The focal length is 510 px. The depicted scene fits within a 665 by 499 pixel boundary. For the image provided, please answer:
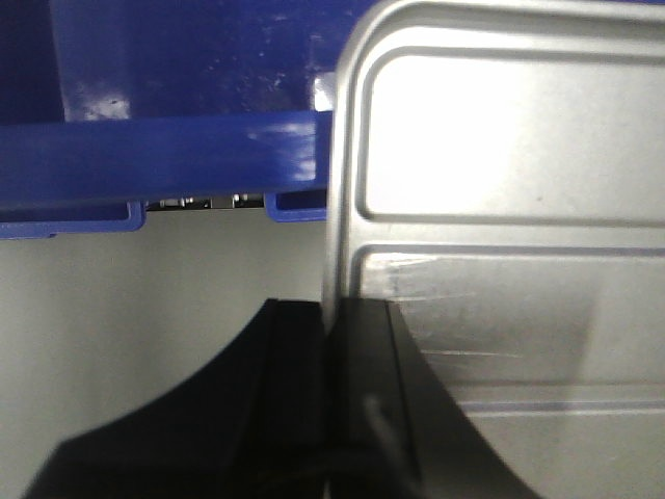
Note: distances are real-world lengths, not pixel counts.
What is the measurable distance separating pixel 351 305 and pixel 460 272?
3.2cm

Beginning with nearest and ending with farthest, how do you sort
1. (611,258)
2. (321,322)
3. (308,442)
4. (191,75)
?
(308,442)
(321,322)
(611,258)
(191,75)

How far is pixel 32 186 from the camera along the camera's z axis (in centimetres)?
12.8

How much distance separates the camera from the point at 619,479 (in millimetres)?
146

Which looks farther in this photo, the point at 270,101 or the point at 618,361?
the point at 270,101

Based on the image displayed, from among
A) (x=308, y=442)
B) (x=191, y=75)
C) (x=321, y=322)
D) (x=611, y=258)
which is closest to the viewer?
(x=308, y=442)

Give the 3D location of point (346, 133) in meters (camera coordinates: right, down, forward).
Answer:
(0.006, -0.021, 0.115)

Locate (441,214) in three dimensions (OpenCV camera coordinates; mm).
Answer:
(29, -3, 123)

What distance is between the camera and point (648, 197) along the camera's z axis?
126 mm

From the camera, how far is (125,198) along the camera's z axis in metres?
0.134

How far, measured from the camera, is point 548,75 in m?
0.118

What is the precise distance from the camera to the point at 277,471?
0.067 meters

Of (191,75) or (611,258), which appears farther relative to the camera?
(191,75)

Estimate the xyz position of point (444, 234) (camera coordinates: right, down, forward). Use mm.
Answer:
(30, 2, 125)

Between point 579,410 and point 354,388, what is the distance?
9.0cm

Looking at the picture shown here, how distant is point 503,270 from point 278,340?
6.3cm

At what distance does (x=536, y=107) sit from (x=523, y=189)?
1.9 cm

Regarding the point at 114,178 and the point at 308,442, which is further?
the point at 114,178

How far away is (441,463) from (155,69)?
26.7cm

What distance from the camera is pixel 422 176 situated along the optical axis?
0.397 ft

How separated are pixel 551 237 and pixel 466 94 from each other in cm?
4.2

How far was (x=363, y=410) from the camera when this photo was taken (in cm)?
7.3

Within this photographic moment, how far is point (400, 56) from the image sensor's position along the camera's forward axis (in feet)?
0.371
